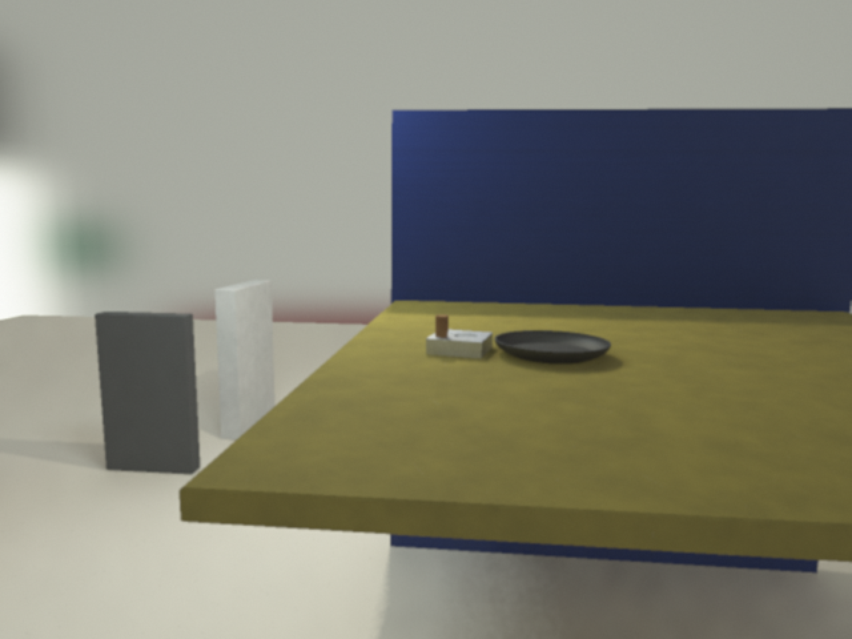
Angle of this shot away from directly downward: 81 deg
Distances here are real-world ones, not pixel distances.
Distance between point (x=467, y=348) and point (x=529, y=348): 11.8 cm
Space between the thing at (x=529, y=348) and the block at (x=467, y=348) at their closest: 1.0 cm
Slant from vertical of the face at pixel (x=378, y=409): 90 deg
